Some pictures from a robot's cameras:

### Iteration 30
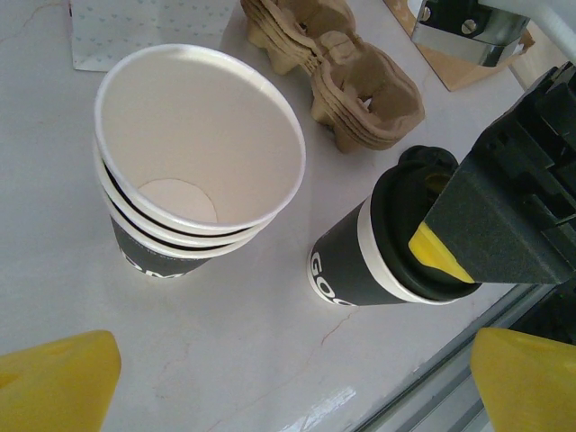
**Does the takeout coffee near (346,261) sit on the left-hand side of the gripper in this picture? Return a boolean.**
false

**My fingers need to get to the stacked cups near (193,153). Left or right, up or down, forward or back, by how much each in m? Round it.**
left: 0.06 m; up: 0.01 m; forward: 0.15 m


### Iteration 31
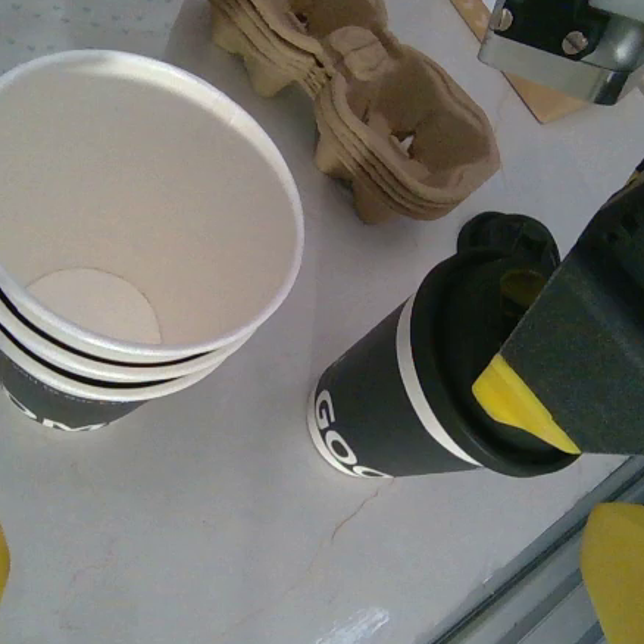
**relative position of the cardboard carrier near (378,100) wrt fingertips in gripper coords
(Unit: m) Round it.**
right: 0.06 m; up: 0.04 m; forward: 0.33 m


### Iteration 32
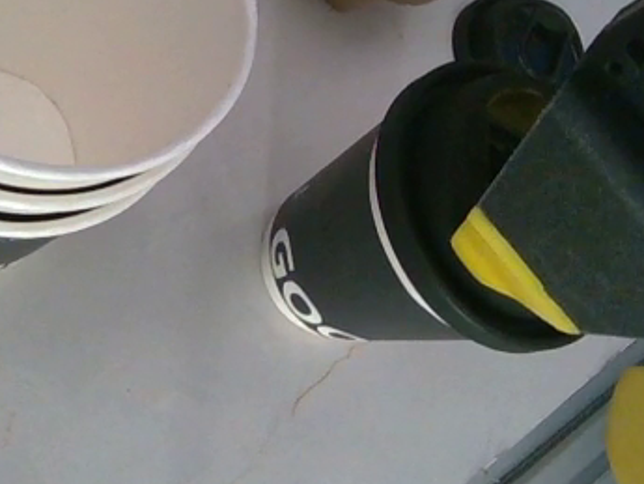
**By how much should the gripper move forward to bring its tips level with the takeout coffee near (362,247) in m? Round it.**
approximately 0.12 m


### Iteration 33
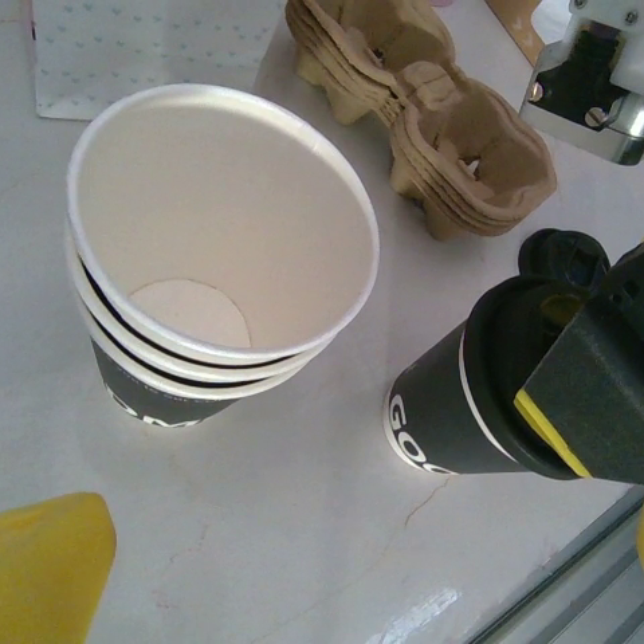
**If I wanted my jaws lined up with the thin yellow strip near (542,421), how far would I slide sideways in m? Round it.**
right: 0.05 m


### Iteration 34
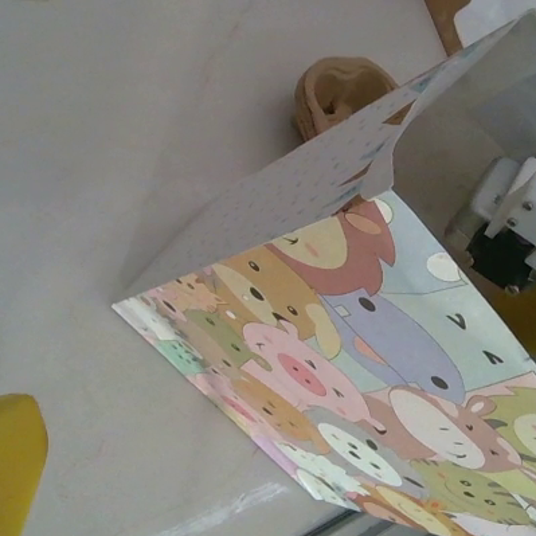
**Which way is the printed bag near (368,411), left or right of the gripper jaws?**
right


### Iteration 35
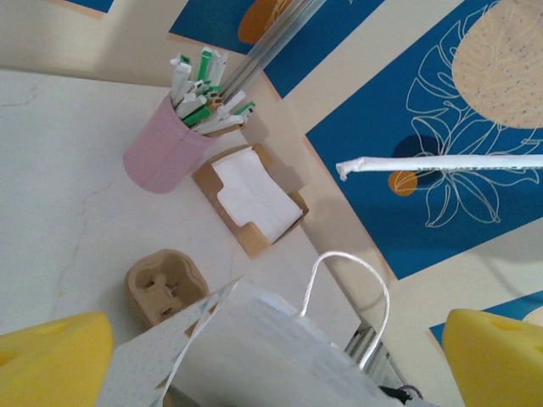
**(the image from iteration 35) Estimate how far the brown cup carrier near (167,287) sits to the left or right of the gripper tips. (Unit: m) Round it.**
left: 0.16 m

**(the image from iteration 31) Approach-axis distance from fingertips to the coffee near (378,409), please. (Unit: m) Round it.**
approximately 0.13 m

